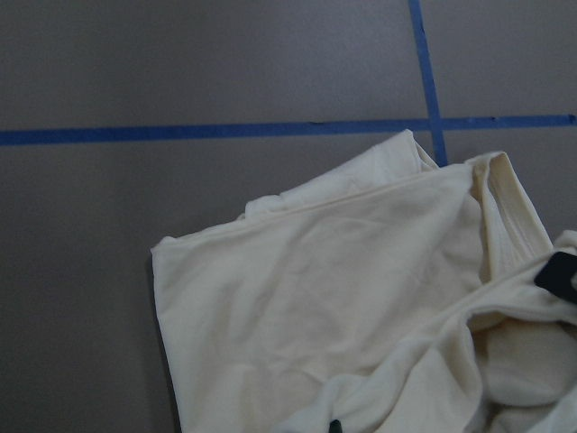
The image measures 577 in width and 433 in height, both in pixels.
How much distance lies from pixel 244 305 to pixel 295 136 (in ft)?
0.42

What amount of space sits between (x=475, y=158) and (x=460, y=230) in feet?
0.20

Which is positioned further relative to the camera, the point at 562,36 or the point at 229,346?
the point at 562,36

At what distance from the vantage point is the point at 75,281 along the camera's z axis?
272 mm

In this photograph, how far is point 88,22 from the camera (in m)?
0.30

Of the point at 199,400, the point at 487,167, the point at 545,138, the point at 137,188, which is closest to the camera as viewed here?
the point at 199,400

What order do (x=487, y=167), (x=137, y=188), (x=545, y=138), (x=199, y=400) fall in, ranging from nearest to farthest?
(x=199, y=400) → (x=137, y=188) → (x=487, y=167) → (x=545, y=138)

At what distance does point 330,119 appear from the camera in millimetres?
321

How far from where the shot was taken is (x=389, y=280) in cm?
29.3

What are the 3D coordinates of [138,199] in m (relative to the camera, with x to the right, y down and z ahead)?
(-0.103, -0.013, 0.287)

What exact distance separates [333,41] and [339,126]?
0.07 meters

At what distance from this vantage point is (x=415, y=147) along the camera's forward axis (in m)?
0.32

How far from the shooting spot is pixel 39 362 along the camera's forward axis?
0.26m

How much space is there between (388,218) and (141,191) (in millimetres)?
173

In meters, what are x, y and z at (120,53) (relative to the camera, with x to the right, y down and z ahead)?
(-0.121, -0.118, 0.300)

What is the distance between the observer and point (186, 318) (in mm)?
268

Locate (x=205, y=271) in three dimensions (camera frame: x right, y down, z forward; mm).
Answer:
(-55, 35, 274)

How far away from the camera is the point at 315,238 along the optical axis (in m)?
0.29

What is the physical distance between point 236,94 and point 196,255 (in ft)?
0.41

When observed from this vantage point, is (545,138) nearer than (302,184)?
No

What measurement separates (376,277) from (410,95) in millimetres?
151

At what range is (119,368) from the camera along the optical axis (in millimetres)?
266

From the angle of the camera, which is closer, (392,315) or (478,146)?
(392,315)
